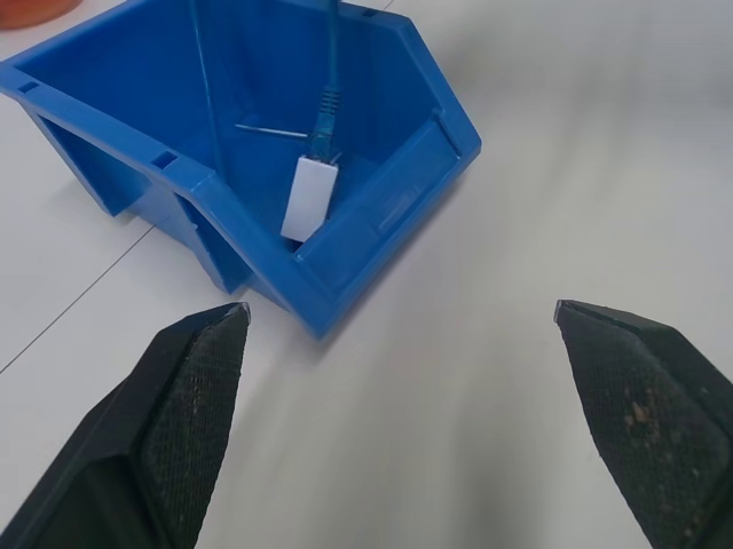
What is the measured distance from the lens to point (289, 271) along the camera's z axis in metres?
0.150

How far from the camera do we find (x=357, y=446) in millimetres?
163

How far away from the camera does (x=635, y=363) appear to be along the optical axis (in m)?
0.073

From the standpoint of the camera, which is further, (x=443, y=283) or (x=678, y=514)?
(x=443, y=283)

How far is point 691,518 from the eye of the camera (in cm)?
6.2

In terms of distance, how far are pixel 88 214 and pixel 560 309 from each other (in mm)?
252

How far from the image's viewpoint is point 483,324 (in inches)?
7.32

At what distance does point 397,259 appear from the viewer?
0.689ft

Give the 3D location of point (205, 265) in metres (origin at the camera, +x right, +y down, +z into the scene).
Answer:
(-0.067, -0.004, 0.187)

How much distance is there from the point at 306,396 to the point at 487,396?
0.226 feet

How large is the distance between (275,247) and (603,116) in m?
0.214

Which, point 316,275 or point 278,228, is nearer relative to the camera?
point 316,275

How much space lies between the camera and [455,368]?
17.6cm

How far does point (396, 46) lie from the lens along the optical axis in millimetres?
186

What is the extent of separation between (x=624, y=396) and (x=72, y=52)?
250mm

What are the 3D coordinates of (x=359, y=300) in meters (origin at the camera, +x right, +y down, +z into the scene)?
(-0.003, 0.011, 0.200)

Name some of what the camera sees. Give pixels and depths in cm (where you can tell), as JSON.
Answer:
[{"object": "blue cable", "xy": [326, 109]}, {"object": "bin", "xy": [378, 219], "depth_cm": 17.8}]

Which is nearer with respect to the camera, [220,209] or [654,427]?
[654,427]
